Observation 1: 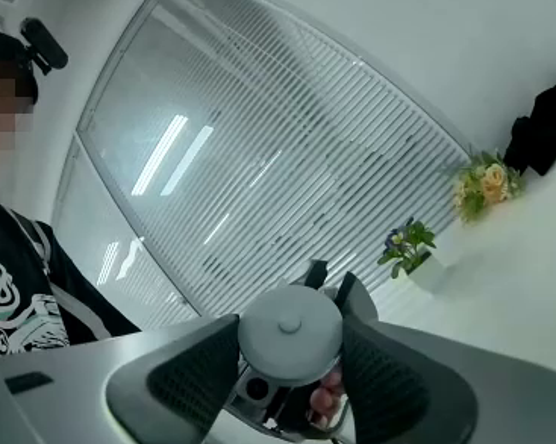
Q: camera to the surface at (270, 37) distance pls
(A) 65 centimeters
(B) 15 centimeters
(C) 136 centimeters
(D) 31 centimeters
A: (A) 65 centimeters
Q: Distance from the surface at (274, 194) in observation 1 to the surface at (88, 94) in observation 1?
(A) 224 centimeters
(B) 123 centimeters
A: (B) 123 centimeters
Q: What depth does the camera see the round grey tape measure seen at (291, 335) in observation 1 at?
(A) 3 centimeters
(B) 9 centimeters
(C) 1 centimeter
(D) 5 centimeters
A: (B) 9 centimeters
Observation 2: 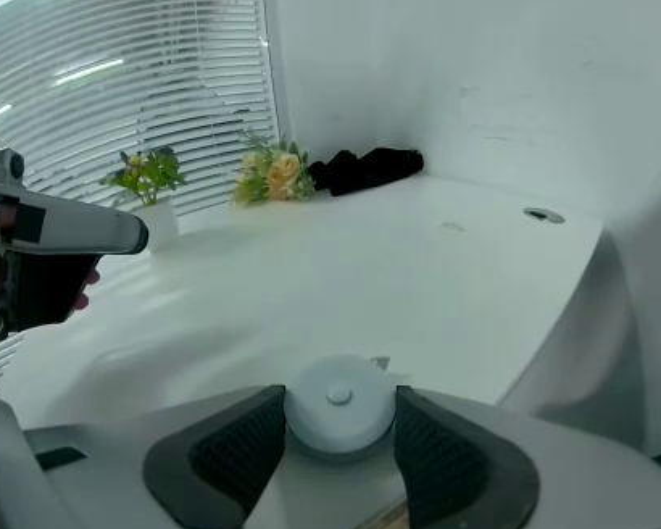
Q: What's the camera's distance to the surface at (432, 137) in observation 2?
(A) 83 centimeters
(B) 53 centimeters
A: (B) 53 centimeters
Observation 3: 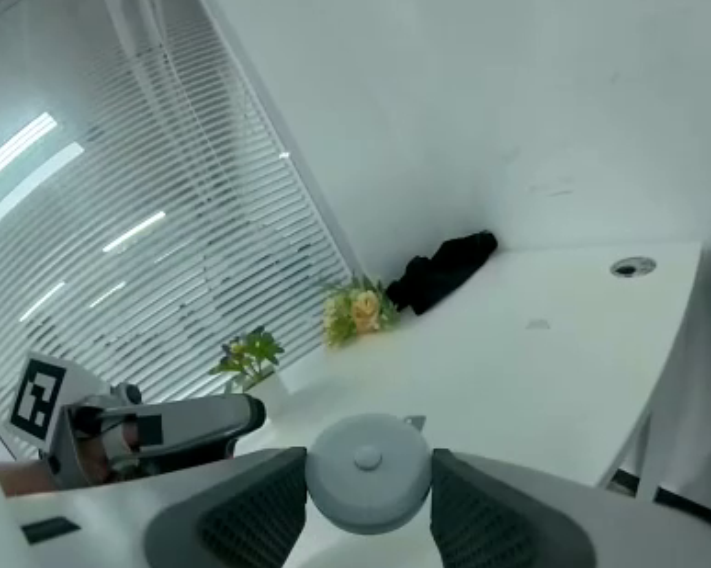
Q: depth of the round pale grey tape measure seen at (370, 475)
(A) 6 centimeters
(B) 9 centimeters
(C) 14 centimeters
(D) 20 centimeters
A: (B) 9 centimeters
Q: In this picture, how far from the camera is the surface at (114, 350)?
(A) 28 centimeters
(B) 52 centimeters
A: (B) 52 centimeters
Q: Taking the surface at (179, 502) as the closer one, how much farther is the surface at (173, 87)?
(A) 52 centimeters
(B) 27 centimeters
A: (A) 52 centimeters
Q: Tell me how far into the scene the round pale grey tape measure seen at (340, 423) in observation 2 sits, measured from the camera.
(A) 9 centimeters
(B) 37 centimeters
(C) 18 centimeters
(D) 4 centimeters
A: (A) 9 centimeters
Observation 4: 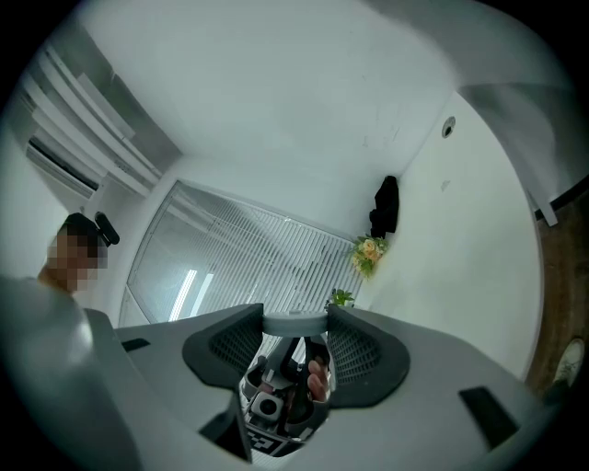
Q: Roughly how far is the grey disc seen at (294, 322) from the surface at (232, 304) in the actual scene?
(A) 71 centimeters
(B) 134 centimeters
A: (A) 71 centimeters
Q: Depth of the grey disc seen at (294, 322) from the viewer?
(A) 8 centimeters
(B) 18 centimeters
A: (A) 8 centimeters
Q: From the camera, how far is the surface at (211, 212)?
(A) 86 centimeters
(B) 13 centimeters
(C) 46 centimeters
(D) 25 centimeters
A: (A) 86 centimeters
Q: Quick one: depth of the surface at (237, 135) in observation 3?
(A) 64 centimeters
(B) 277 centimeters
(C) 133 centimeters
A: (A) 64 centimeters
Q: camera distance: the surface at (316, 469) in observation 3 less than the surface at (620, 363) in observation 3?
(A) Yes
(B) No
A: (A) Yes
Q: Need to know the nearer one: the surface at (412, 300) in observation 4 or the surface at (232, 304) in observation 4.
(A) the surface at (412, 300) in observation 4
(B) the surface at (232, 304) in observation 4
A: (A) the surface at (412, 300) in observation 4
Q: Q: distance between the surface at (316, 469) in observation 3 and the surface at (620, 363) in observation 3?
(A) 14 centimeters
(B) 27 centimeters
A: (B) 27 centimeters
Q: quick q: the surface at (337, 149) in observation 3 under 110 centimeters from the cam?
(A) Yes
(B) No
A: (A) Yes
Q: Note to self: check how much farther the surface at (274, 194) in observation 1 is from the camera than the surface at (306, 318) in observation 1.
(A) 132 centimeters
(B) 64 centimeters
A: (B) 64 centimeters
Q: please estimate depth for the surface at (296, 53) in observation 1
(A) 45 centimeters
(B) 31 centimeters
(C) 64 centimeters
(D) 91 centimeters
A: (C) 64 centimeters
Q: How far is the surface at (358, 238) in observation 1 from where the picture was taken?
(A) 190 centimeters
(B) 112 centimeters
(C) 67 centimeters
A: (C) 67 centimeters
